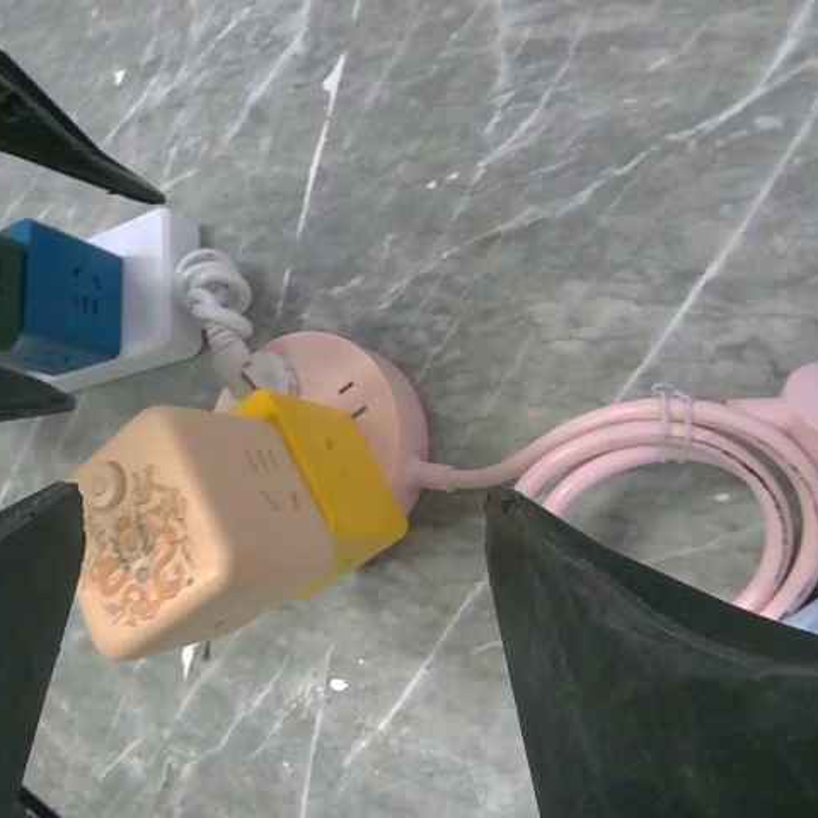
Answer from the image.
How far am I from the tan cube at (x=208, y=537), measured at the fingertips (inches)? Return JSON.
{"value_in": 2}

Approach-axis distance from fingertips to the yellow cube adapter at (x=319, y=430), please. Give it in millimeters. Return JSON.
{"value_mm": 85}

